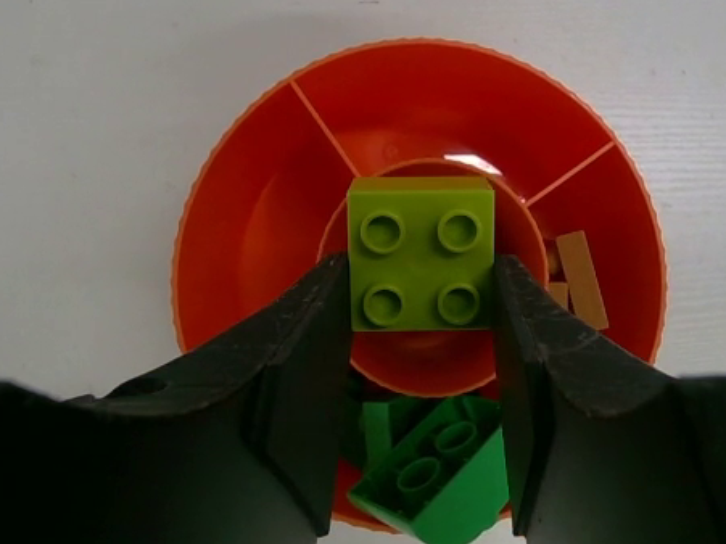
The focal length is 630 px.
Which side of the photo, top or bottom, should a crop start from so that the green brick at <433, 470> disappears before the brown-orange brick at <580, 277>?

Bottom

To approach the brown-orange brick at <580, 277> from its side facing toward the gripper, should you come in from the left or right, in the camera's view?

Left

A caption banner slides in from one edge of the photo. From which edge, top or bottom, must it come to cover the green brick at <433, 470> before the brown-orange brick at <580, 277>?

Bottom

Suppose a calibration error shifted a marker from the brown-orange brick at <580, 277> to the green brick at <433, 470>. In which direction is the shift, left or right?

Left

